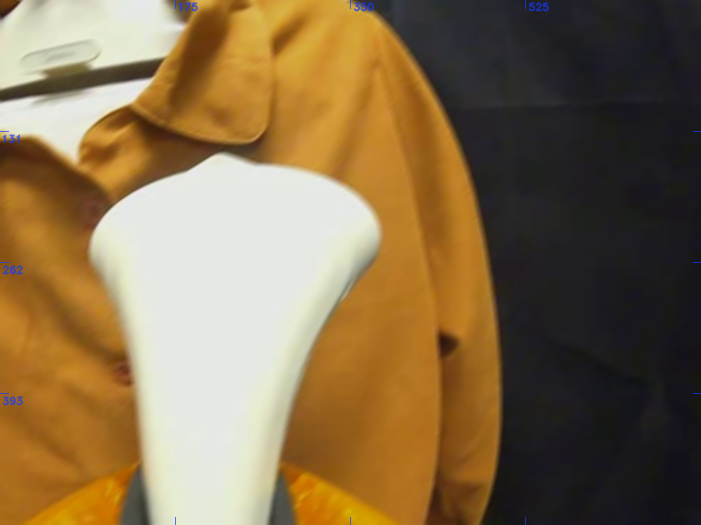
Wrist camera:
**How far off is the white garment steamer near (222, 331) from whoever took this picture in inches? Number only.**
4.6

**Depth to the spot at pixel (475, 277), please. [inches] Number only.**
11.0

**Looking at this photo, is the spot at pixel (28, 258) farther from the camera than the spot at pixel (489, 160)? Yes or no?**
no

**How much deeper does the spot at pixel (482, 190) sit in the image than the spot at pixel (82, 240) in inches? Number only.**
24.9

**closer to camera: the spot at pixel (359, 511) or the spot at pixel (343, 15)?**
spot at pixel (359, 511)

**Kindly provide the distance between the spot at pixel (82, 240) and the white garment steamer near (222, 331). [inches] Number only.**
5.9

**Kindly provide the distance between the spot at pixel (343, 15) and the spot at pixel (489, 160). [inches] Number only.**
23.7

